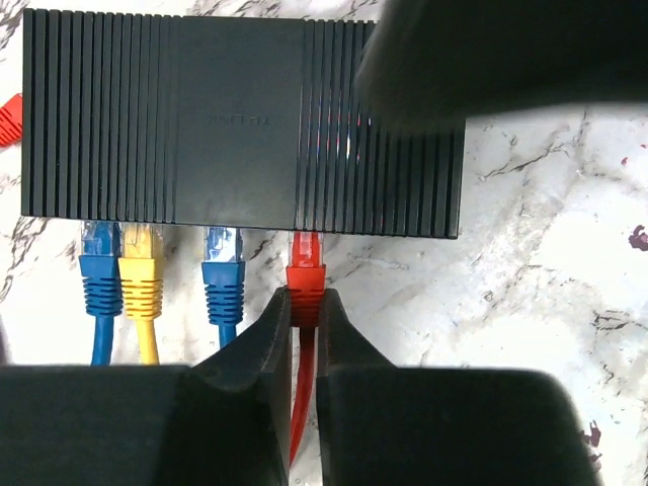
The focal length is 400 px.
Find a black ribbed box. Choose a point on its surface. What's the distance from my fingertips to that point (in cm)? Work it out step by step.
Where the fingertips would meet: at (309, 298), depth ≈ 14.9 cm
Black ribbed box: at (178, 120), depth ≈ 12.7 cm
Forward = object depth - fingertip depth = 12.7 - 14.9 = -2.2 cm
Right of the fingertips ≈ -4.1 cm
Down from the fingertips ≈ -6.0 cm
Distance = √(forward² + right² + down²) = √((-2.2)² + (-4.1)² + (-6.0)²) = 7.6 cm
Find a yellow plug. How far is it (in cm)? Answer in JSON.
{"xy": [143, 260], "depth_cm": 13.9}
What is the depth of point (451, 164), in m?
0.13
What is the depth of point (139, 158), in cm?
12.8
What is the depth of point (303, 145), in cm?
12.8
